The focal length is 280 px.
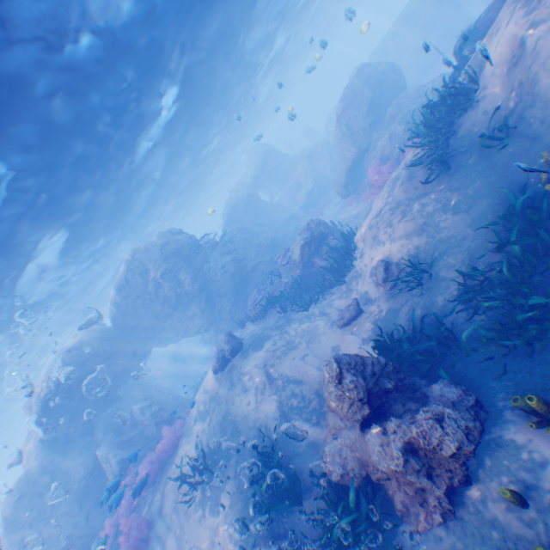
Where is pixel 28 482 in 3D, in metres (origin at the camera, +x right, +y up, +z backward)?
(-11.21, -9.45, -12.52)

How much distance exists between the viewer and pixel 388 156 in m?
15.5

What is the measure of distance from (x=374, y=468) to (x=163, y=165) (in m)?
22.3

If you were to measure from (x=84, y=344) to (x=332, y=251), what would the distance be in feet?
47.2

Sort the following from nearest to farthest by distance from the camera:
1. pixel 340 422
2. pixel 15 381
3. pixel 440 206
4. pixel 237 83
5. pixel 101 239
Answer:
1. pixel 340 422
2. pixel 440 206
3. pixel 101 239
4. pixel 237 83
5. pixel 15 381

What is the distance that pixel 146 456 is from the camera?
40.4 feet

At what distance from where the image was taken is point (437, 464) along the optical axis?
4.63 metres

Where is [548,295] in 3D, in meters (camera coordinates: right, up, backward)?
(5.32, -0.39, -5.34)

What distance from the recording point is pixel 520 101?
7.02m

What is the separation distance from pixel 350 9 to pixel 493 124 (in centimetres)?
1200

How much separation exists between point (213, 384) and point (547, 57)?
1477 cm

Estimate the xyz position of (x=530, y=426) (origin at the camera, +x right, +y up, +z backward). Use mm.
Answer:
(4067, -2413, -4375)

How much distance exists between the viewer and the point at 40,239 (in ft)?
44.6

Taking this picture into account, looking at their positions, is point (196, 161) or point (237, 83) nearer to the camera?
point (237, 83)

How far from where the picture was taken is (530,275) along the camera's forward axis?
18.8ft

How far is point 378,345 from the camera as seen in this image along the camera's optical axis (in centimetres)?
715

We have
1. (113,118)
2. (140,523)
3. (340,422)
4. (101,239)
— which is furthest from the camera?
(101,239)

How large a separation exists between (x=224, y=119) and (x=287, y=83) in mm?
21436

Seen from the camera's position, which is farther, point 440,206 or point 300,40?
point 300,40

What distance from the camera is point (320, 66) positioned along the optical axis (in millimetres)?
61188

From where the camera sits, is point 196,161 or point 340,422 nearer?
point 340,422

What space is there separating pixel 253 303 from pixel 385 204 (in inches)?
341

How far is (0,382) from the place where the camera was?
22.3 meters
